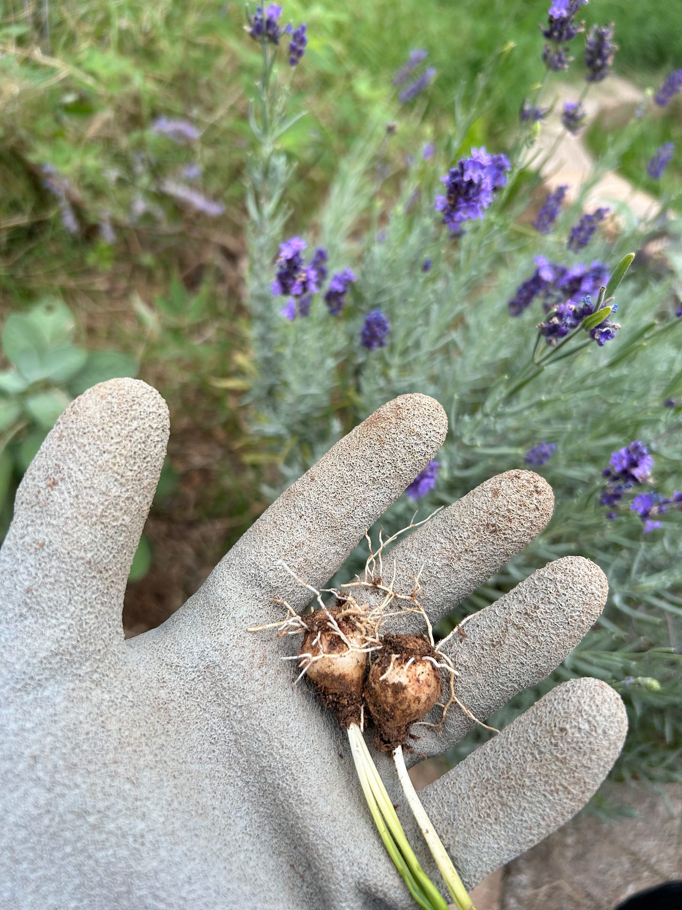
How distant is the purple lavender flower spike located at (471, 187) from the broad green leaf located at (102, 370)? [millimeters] 201 mm
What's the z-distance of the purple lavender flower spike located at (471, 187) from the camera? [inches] 13.4 in
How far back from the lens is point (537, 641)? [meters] 0.315 m
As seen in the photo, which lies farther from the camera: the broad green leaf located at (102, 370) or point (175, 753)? The broad green leaf located at (102, 370)
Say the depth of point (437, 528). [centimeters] 33.4 cm
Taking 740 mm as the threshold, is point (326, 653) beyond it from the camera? No
